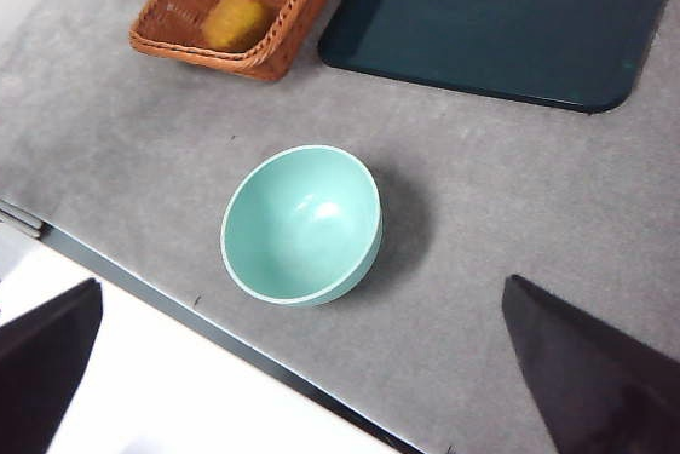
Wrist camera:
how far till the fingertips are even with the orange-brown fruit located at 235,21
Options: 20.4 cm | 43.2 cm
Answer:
43.2 cm
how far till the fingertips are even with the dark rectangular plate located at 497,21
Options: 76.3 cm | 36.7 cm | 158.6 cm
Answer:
36.7 cm
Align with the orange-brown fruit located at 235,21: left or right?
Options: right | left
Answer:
left
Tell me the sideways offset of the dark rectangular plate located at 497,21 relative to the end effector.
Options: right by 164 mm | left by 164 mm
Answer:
right by 164 mm
